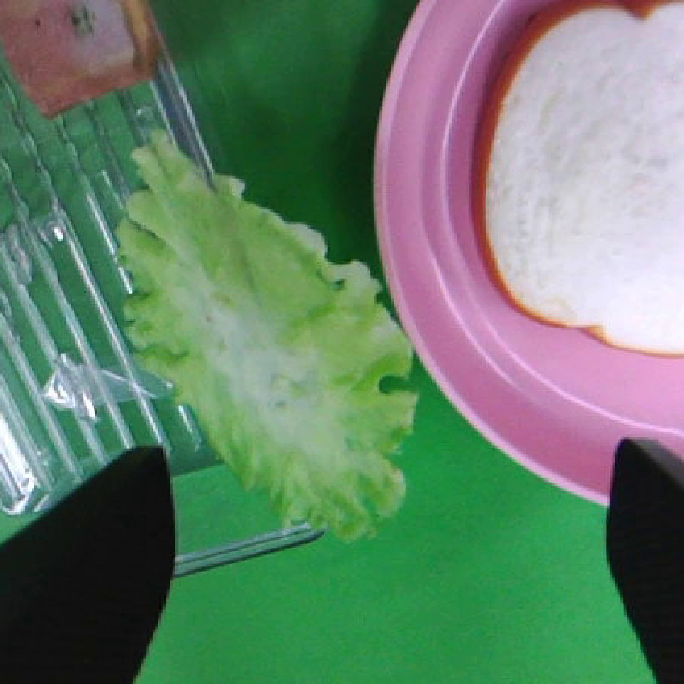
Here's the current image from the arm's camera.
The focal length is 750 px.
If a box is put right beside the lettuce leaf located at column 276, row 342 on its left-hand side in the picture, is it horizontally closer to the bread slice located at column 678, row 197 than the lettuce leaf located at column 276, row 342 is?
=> no
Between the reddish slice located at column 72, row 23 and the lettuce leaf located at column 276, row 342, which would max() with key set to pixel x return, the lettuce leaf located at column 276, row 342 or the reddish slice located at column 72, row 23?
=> the lettuce leaf
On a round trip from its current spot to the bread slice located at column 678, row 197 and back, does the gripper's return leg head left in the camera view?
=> yes
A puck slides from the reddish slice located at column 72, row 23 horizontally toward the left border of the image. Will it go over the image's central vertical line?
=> no
